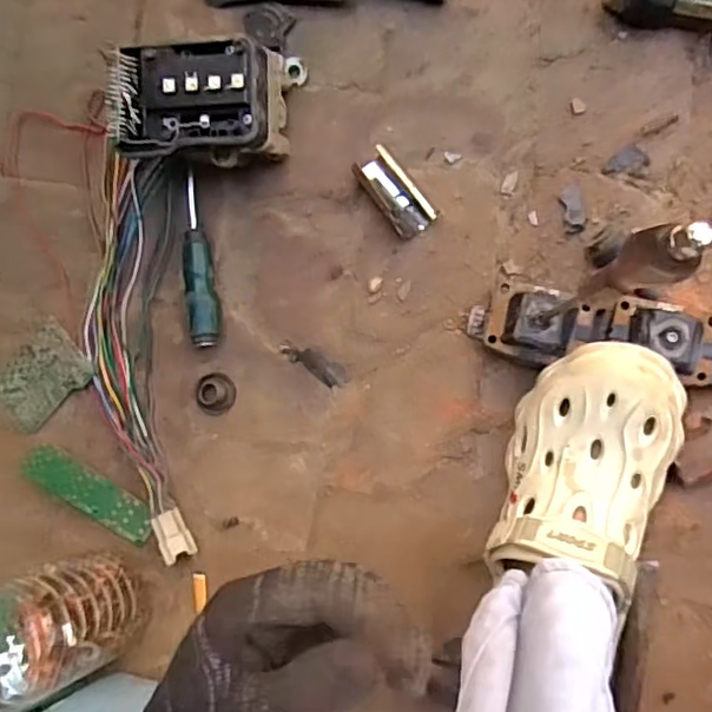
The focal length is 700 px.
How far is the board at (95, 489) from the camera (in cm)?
63.3
